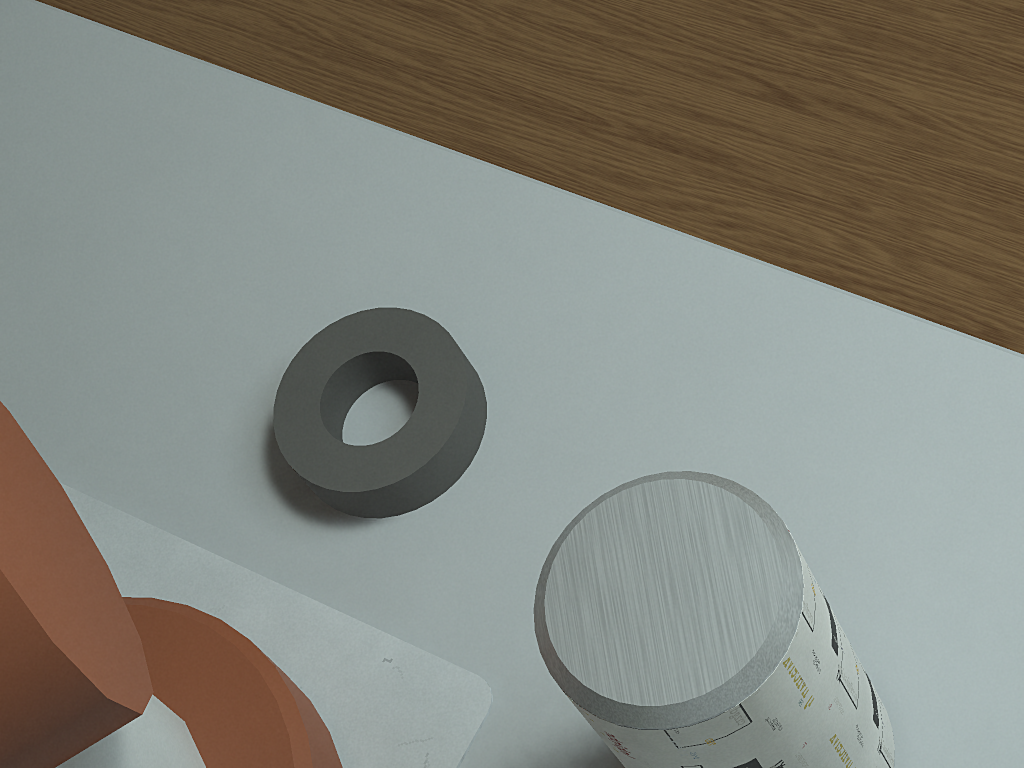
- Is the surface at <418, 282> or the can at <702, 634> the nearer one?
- The can at <702, 634>
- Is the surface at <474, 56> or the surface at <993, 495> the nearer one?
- The surface at <993, 495>
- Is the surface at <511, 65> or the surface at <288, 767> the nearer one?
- The surface at <288, 767>
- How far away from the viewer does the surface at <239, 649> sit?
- 29.7 inches
